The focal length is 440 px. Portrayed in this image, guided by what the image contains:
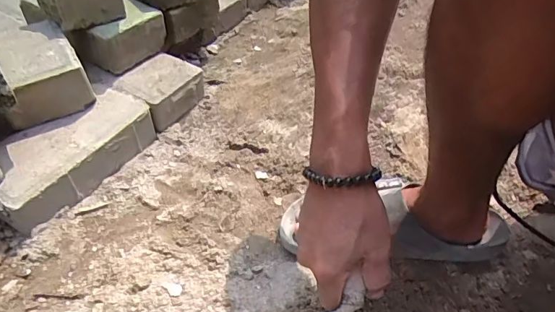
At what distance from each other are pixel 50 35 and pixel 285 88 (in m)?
0.342

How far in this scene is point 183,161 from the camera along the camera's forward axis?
600mm

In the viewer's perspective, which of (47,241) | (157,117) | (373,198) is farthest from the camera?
(157,117)

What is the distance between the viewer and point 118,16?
0.608 m

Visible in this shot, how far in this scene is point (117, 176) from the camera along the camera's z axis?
575 mm

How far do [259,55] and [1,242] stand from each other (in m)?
0.484

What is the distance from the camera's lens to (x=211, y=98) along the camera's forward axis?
27.08 inches

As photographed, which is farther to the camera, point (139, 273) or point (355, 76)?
point (139, 273)

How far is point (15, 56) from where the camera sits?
0.539 m

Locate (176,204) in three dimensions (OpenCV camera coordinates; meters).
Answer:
(-0.128, 0.062, 0.562)

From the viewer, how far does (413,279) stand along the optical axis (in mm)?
493

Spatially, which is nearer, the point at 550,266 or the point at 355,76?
the point at 355,76

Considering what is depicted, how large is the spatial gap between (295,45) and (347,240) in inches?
21.03

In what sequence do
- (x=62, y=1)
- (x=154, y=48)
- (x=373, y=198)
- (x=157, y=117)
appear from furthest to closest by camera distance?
(x=154, y=48) → (x=157, y=117) → (x=62, y=1) → (x=373, y=198)

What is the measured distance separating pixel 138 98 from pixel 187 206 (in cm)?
16.3

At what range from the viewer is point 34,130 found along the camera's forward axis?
0.545 meters

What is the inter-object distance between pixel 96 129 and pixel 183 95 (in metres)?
0.135

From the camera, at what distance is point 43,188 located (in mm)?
494

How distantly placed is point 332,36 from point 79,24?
391 mm

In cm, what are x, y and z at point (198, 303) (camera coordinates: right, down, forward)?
(-8.4, 15.7, 46.2)

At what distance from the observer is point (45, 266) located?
1.590 feet

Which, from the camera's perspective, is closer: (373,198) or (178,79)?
(373,198)

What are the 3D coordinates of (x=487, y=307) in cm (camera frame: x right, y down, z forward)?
(22.5, 16.2, 45.7)
